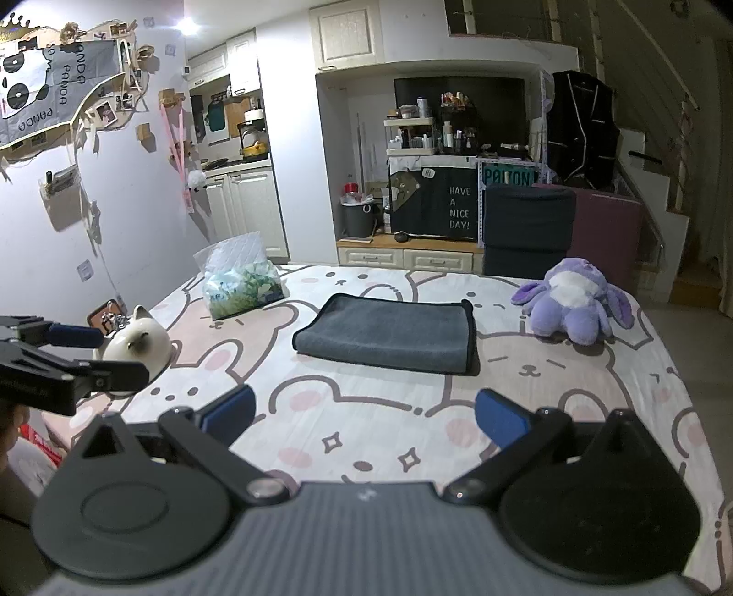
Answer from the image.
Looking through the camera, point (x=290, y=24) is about 1.65 m away.
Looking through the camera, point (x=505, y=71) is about 1.72 m away.
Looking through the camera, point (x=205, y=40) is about 1.76 m away.
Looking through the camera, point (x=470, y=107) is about 1.82 m away.
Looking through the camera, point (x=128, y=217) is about 0.95 m away.
